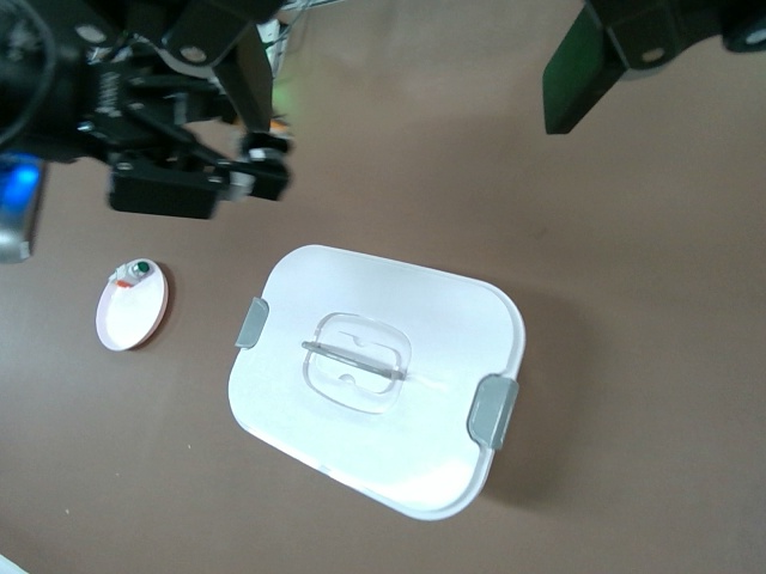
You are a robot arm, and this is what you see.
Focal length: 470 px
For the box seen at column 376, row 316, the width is 238 mm.
